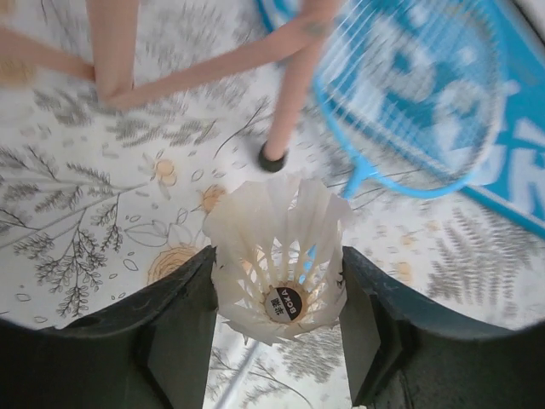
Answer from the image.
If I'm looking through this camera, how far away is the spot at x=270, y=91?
278 mm.
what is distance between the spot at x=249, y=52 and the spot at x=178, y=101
130 mm.
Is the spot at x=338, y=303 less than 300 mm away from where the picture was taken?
Yes.
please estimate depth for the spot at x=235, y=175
257 mm.
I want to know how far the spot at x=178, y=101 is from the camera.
251 mm.
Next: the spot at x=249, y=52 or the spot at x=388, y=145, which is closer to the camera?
The spot at x=249, y=52.
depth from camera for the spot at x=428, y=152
308 mm.
